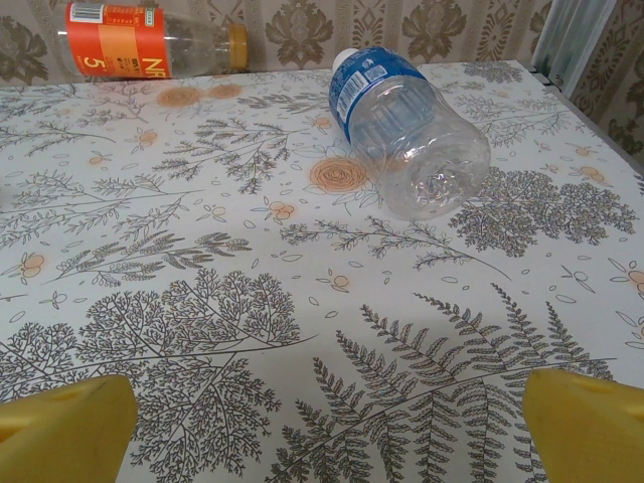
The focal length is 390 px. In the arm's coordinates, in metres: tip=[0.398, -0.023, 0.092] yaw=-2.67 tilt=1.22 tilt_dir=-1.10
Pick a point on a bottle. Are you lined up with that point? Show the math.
Bottle: pixel (426, 158)
Going straight down, the gripper lands at: (330, 478)
Offset right in the picture ≈ 0.058 m
Offset up in the picture ≈ 0.146 m
Picture right, in the arm's axes = (cos(yaw), sin(yaw)) = (cos(-2.67), sin(-2.67)) = (-0.891, -0.454)
Picture up, in the arm's axes = (-sin(yaw), cos(yaw)) = (0.454, -0.891)
Move = offset right × picture right + offset up × picture up = 0.058 × (-0.891, -0.454) + 0.146 × (0.454, -0.891) = (0.015, -0.156) m
Goal = tip + move = (0.398, -0.023) + (0.015, -0.156) = (0.413, -0.179) m
Distance to move = √(0.015² + (-0.156)²) = 0.157 m
Lined up (within 0.02 m)? 0.157 ≥ 0.02, so no
